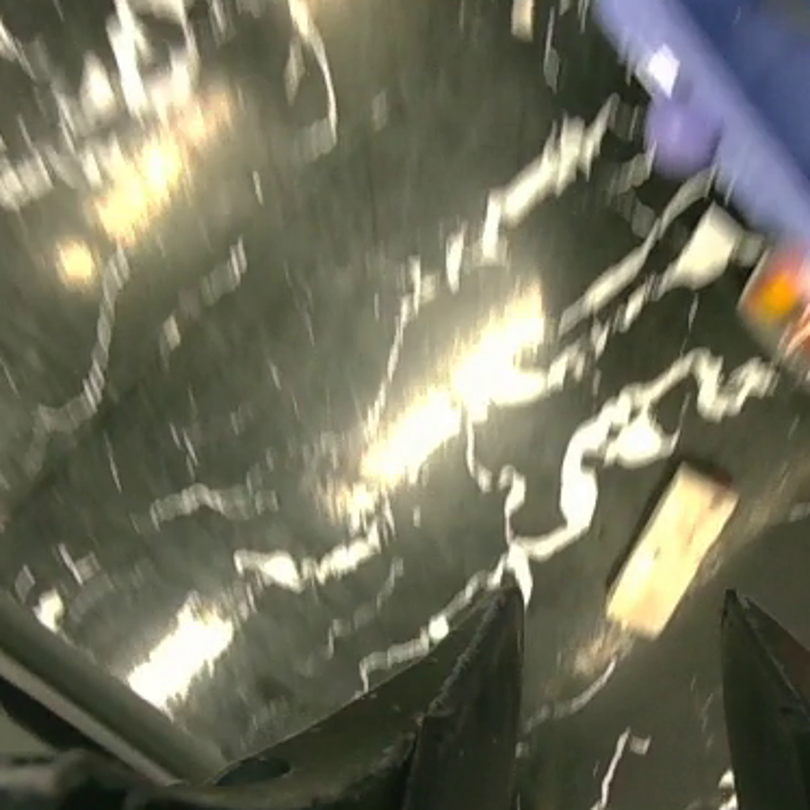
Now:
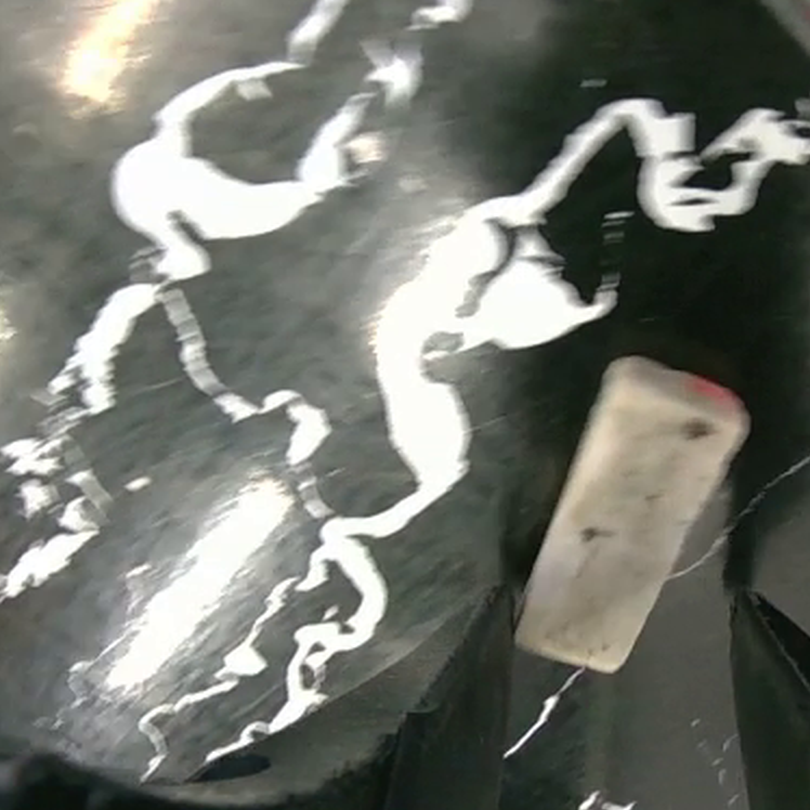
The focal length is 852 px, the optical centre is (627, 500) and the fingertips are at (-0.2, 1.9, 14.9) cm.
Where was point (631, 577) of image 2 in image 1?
[673, 579]
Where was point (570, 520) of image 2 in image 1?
[647, 547]
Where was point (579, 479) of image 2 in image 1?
[653, 526]
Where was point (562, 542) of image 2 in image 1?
[640, 558]
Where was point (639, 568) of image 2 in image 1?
[678, 575]
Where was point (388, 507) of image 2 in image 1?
[547, 535]
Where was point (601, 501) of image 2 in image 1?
[664, 537]
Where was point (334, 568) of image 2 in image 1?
[510, 573]
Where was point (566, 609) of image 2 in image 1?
[638, 595]
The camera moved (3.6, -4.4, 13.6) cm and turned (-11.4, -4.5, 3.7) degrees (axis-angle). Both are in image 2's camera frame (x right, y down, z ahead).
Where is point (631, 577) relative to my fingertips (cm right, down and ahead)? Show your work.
In image 1: (673, 579)
Lens distortion: small
Without the rotation = (673, 579) rotated by (11.4, 4.5, -3.7) degrees = (740, 404)
Disparity in y = 404 - 577 = -173 px
Pixels from centre = 404 - 500 = -96 px
Depth = (focal length * move down - pixels from centre * move ahead) / disparity = (852 * (-4.4) - (-96) * 13.6) / (-173) = (-3748.8 - (-1305.6)) / (-173) = -2443.2 / (-173) = 14.1 cm
Right of the camera = (x - centre x) * depth / focal length = (631 - 627) * 14.1 / 852 = 0.1 cm
Down from the camera = (y - centre y) * depth / focal length = (577 - 500) * 14.1 / 852 = 1.3 cm
From the fingertips = (right, down, depth) - fingertips = (0.1, 1.3, 14.1) - (-0.2, 1.9, 14.9) = (0.3, -0.6, -0.8) cm
Would the fingertips close on that exact spot? maybe
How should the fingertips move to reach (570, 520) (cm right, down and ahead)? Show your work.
In image 1: (647, 547)
Lens distortion: small
Without the rotation = (647, 547) rotated by (11.4, 4.5, -3.7) degrees = (712, 373)
Disparity in y = 373 - 520 = -147 px
Pixels from centre = 373 - 500 = -127 px
Depth = (focal length * move down - pixels from centre * move ahead) / disparity = (852 * (-4.4) - (-127) * 13.6) / (-147) = (-3748.8 - (-1727.2)) / (-147) = -2021.6 / (-147) = 13.8 cm
Right of the camera = (x - centre x) * depth / focal length = (570 - 627) * 13.8 / 852 = -0.9 cm
Down from the camera = (y - centre y) * depth / focal length = (520 - 500) * 13.8 / 852 = 0.3 cm
From the fingertips = (right, down, depth) - fingertips = (-0.9, 0.3, 13.8) - (-0.2, 1.9, 14.9) = (-0.7, -1.6, -1.1) cm
Would the fingertips close on that exact spot? no
